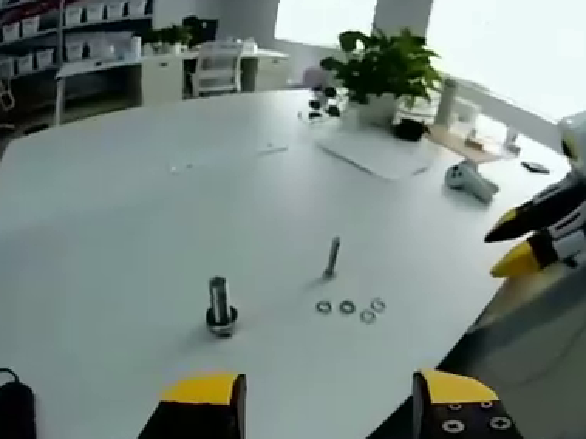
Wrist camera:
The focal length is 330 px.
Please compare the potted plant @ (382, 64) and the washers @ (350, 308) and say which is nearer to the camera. washers
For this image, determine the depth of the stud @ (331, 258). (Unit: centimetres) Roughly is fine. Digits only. 42
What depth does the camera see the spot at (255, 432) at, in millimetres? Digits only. 249
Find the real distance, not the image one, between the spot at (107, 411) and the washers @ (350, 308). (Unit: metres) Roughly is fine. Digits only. 0.30
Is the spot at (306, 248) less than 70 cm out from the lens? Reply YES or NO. YES
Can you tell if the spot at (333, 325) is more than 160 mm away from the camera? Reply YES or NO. YES
